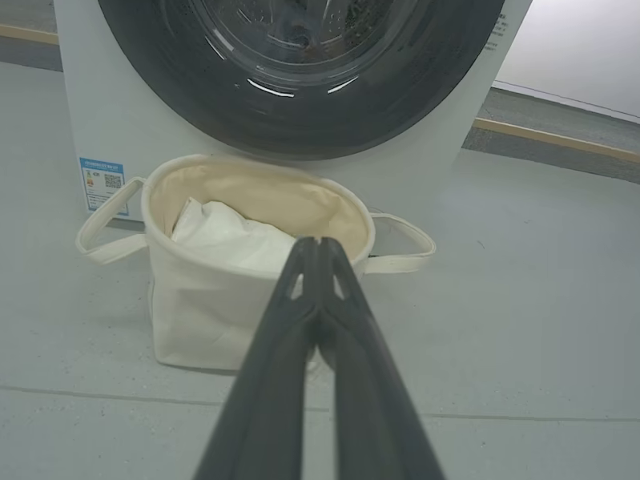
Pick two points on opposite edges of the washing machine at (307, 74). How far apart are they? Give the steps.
Real size ~ 59.3 cm
Endpoints: (64, 74), (496, 74)
Size in the image = 496 - 64 = 432 px
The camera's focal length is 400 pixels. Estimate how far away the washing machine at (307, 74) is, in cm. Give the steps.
Distance from the camera = focal length * real size / size in the image = 400 * 59.3 / 432 = 54.9 cm
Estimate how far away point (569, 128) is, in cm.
140.3
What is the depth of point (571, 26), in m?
1.444
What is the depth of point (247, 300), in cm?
44.3
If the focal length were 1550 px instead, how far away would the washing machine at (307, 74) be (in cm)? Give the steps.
Distance from the camera = focal length * real size / size in the image = 1550 * 59.3 / 432 = 212.8 cm
